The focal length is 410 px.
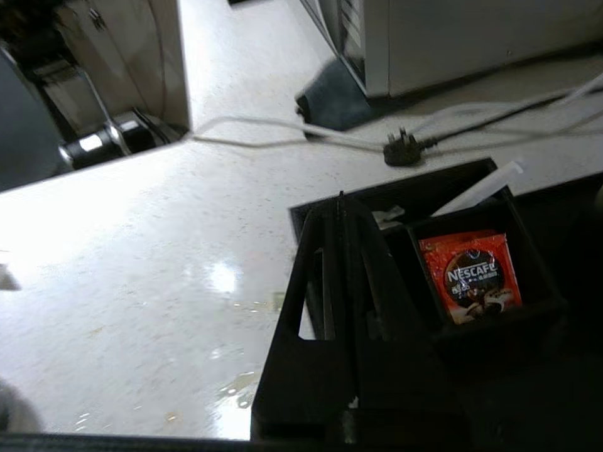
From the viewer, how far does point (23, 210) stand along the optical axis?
1.623ft

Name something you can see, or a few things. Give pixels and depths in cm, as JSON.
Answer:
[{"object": "black compartment box", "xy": [424, 182], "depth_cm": 30.9}, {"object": "red packet", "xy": [474, 277], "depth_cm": 29.5}, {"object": "plug", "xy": [401, 153], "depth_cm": 43.0}]

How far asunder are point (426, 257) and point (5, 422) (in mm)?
354

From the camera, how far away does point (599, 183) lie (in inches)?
14.76

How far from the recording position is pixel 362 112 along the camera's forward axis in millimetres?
491

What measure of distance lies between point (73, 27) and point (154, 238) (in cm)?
111.7

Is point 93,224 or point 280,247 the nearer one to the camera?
point 280,247

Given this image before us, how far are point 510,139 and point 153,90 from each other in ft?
4.531

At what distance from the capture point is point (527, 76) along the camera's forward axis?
496 millimetres

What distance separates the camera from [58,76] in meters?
1.156

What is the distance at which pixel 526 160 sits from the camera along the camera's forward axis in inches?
16.76

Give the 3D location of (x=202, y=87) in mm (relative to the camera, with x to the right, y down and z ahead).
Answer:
(-152, -211, 612)

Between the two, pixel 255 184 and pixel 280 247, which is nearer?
pixel 280 247

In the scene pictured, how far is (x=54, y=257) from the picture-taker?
0.439 m

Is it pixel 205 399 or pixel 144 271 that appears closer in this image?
pixel 205 399

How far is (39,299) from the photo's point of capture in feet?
1.336

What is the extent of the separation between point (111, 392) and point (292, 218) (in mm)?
212

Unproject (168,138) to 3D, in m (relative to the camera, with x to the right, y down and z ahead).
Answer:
(-0.504, -0.329, 1.511)
